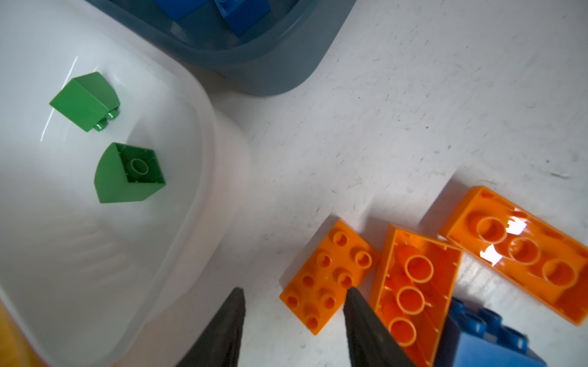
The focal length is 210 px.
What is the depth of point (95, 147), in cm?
19.3
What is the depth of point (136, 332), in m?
0.096
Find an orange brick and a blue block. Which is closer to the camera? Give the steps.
Orange brick: pixel (340, 264), depth ≈ 13.0 cm
Blue block: pixel (480, 343), depth ≈ 9.4 cm
Depths: 9.4 < 13.0
Answer: blue block
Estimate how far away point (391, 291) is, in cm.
11.8
